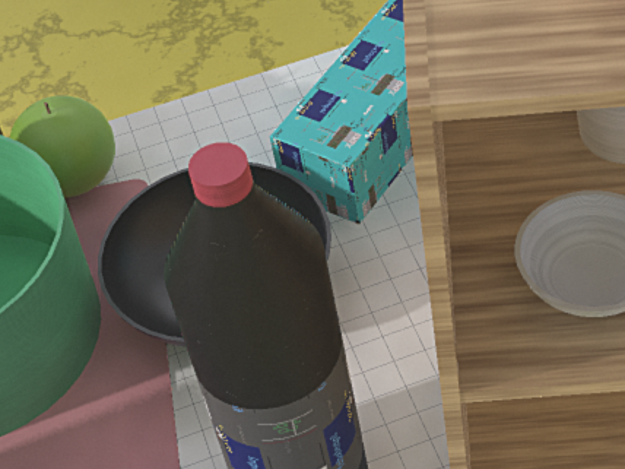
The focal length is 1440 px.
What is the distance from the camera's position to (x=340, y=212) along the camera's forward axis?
43.59 inches

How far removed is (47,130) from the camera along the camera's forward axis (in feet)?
3.641

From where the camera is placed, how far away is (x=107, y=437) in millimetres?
1008

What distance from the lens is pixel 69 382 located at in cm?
103.6

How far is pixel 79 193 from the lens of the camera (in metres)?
1.140

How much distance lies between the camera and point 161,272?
1090 millimetres

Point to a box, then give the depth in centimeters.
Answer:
(352,121), 108.6 centimeters

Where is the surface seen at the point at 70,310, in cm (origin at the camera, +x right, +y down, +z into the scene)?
(-16.6, 5.2, 101.0)

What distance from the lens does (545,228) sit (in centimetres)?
77.7

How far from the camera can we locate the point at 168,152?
1183mm

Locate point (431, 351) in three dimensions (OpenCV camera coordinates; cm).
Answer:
(8.4, 8.3, 101.9)

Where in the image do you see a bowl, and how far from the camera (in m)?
(593, 253), 0.777 m

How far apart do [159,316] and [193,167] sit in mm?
344
